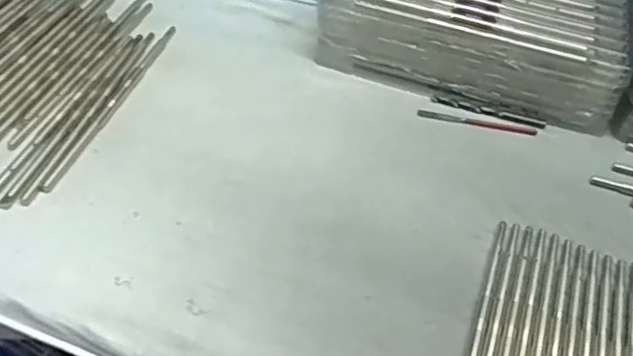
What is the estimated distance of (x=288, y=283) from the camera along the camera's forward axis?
428 mm

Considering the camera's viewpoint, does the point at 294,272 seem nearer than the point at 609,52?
Yes

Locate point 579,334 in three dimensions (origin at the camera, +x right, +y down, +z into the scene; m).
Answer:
(0.178, 0.105, 0.396)

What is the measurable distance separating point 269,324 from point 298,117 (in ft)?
0.64

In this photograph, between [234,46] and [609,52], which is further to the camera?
[234,46]

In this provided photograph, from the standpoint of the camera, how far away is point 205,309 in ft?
1.35

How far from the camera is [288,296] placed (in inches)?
16.56

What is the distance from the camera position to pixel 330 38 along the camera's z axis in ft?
1.81

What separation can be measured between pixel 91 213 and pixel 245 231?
0.384ft

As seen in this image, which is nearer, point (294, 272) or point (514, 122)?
point (294, 272)

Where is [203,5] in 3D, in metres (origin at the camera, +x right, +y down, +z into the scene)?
(-0.120, -0.185, 0.627)

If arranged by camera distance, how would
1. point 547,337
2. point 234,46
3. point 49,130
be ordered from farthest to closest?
1. point 234,46
2. point 49,130
3. point 547,337

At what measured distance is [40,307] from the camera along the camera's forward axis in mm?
411

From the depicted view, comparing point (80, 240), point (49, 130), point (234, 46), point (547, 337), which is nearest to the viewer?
point (547, 337)

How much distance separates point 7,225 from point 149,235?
0.10 metres

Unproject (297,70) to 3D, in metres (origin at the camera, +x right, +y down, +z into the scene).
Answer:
(-0.018, -0.104, 0.569)

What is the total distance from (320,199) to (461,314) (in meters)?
0.14

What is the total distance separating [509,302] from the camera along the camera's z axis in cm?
41.2

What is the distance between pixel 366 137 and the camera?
517 mm

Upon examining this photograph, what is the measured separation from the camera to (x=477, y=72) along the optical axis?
0.52 metres

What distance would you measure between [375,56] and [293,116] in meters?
0.10

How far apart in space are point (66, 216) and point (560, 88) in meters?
0.41

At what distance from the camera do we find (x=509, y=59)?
497 millimetres
